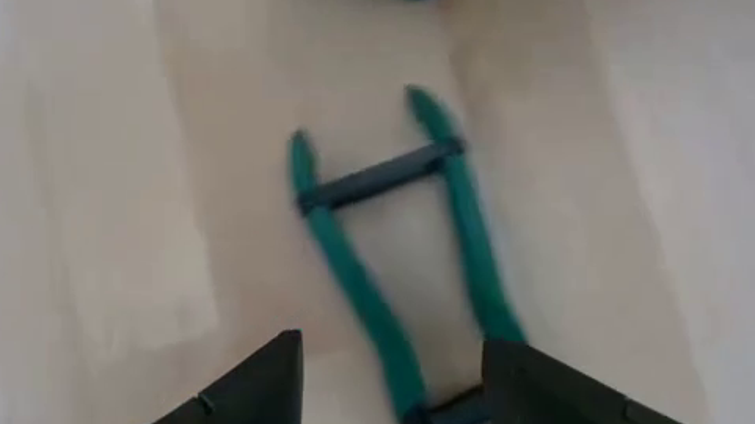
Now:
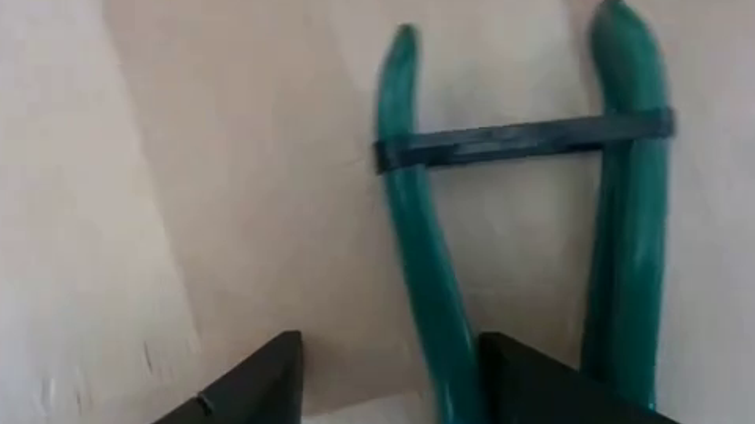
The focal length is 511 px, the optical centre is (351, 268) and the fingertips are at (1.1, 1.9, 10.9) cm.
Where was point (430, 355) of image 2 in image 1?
[365, 320]
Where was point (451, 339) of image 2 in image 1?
[375, 314]
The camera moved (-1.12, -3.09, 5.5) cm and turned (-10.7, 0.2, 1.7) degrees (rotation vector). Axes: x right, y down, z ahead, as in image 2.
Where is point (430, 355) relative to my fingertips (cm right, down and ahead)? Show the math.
In image 1: (365, 320)
Lens distortion: small
Corrected for the turn = (365, 320) rotated by (10.7, -0.2, -1.7) degrees = (363, 224)
Parallax in y = 224 - 355 = -131 px
Pixels from centre = 224 - 268 = -44 px
Depth = (focal length · move down - pixels from centre · move ahead) / parallax = (511 · (-3.09) - (-44) · 5.5) / (-131) = (-1578.99 - (-242)) / (-131) = -1336.99 / (-131) = 10.2 cm
Right of the camera = (x - centre x) · depth / focal length = (430 - 351) · 10.2 / 511 = 1.6 cm
Down from the camera = (y - centre y) · depth / focal length = (355 - 268) · 10.2 / 511 = 1.7 cm
Offset = (right, down, depth) - fingertips = (1.6, 1.7, 10.2) - (1.1, 1.9, 10.9) = (0.5, -0.2, -0.7) cm
Between the fingers? yes
